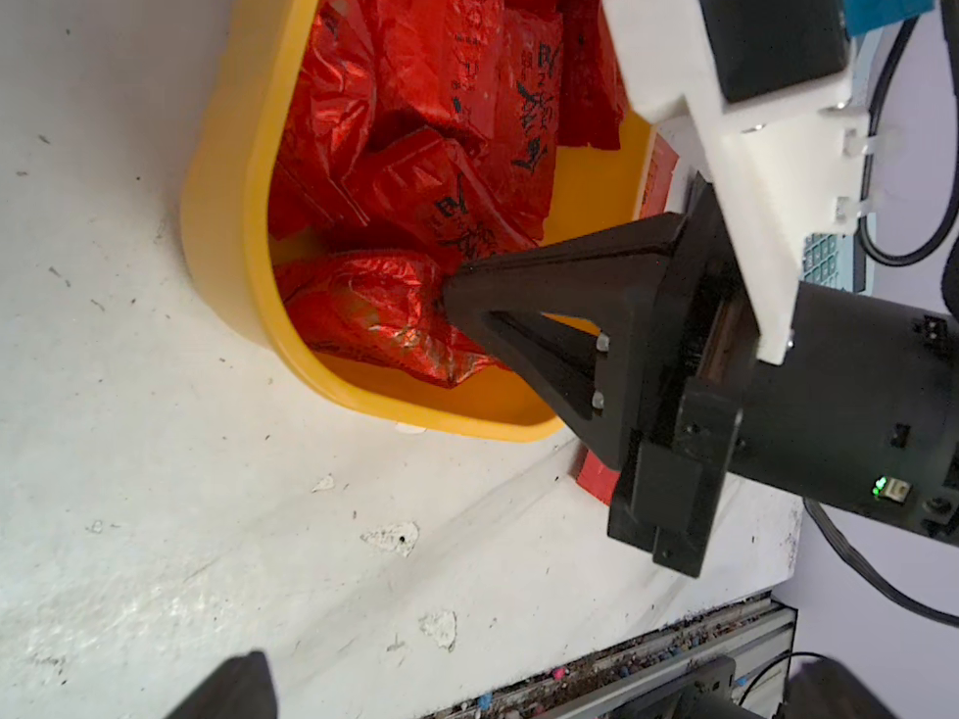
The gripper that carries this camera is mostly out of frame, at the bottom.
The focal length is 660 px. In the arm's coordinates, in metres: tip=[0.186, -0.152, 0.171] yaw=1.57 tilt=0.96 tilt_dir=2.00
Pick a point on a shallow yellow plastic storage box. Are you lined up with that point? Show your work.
Shallow yellow plastic storage box: at (493, 409)
Where the gripper would land, going straight down: (110, 466)
Offset right in the picture ≈ 0.098 m
Offset up in the picture ≈ 0.005 m
Picture right, in the arm's axes = (cos(yaw), sin(yaw)) = (cos(1.57), sin(1.57)) = (0.001, 1.000)
Picture up, in the arm's axes = (-sin(yaw), cos(yaw)) = (-1.000, 0.001)
Move = offset right × picture right + offset up × picture up = 0.098 × (0.001, 1.000) + 0.005 × (-1.000, 0.001) = (-0.005, 0.098) m
New position = tip + move = (0.186, -0.152) + (-0.005, 0.098) = (0.181, -0.054) m
Length of the move = √((-0.005)² + 0.098²) = 0.098 m
Lined up (within 0.02 m)? 0.098 ≥ 0.02, so no
